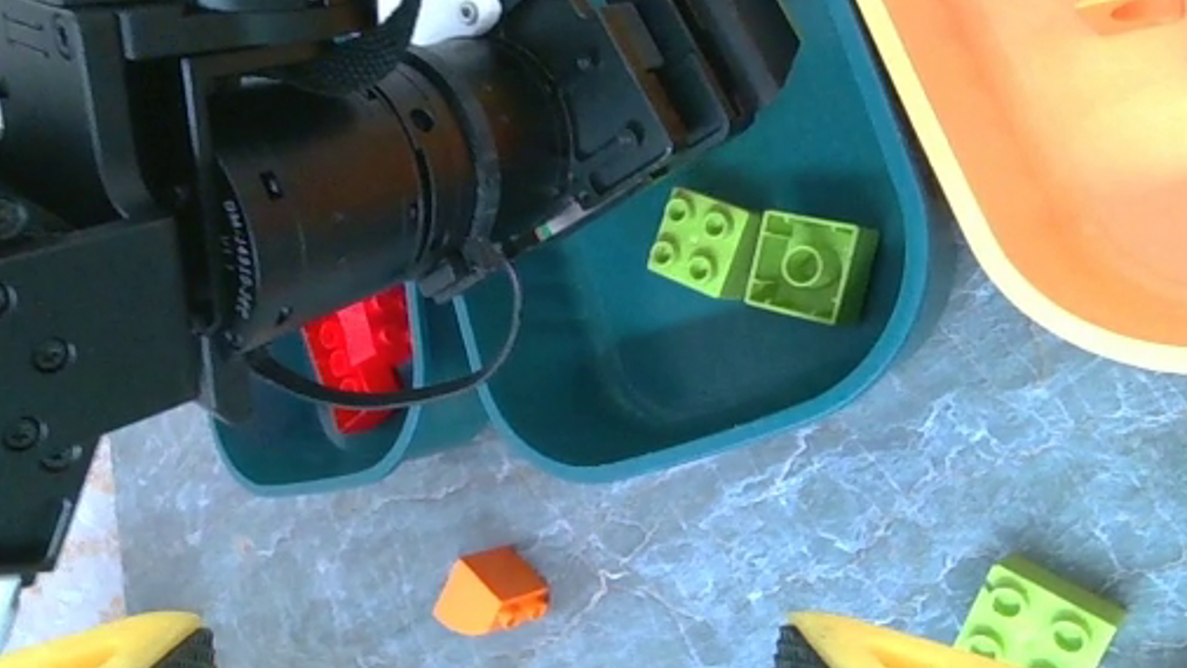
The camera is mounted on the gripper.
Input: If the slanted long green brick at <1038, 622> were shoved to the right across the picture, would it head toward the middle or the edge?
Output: The edge.
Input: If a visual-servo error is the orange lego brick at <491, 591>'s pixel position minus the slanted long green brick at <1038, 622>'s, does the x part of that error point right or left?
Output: Left.
